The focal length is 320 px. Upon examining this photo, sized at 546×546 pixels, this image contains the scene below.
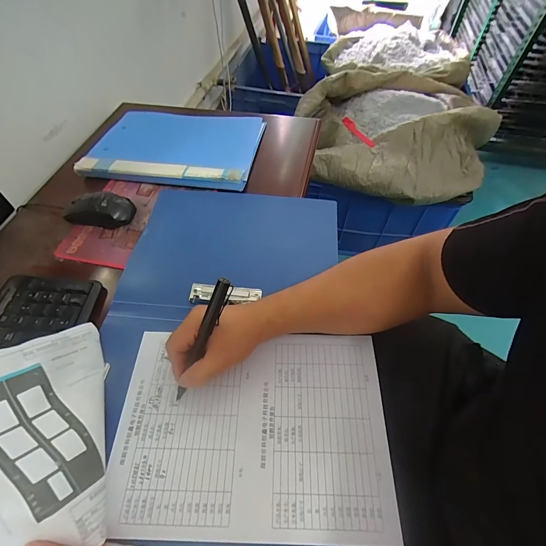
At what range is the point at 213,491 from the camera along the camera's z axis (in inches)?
12.75

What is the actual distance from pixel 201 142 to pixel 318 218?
375 millimetres

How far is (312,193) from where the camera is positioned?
1044 mm

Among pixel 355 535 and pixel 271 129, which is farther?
pixel 271 129

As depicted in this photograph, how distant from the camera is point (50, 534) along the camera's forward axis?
0.842 ft

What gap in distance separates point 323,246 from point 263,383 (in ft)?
0.899

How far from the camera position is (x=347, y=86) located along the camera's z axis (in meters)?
1.029

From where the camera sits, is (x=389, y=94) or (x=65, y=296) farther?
(x=389, y=94)

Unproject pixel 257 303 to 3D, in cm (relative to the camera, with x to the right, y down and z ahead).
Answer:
(-1.8, 3.6, 37.5)

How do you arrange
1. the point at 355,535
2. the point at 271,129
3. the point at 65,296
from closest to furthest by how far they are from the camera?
the point at 355,535 < the point at 65,296 < the point at 271,129

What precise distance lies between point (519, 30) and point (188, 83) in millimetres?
1375

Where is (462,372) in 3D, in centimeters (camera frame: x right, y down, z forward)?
(26.2, 13.8, 44.4)

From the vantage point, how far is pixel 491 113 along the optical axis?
37.98 inches

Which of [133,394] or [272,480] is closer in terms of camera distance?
[272,480]

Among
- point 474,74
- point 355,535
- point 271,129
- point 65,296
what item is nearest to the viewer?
point 355,535

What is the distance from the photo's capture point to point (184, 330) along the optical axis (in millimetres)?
347

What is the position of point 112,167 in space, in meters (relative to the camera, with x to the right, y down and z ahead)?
(-0.290, -0.190, 0.581)

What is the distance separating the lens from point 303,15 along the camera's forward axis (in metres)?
2.029

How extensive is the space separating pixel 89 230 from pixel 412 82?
3.446 feet

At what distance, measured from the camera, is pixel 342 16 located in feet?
5.777

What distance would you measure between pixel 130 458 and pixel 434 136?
1.037m

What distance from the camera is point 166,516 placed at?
31.2 cm

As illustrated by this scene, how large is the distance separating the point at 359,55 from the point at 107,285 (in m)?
1.407
